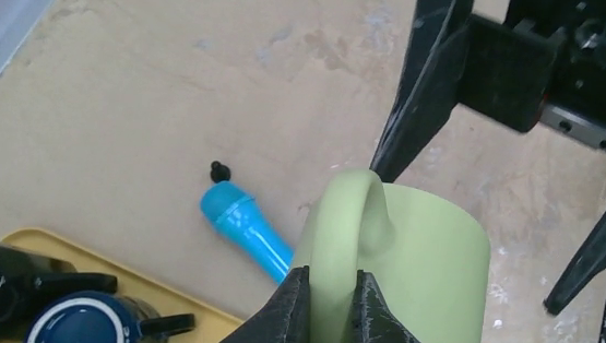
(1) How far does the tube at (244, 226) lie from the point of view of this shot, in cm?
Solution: 44.9
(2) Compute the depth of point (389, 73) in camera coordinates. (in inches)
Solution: 21.9
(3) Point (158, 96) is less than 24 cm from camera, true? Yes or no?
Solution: no
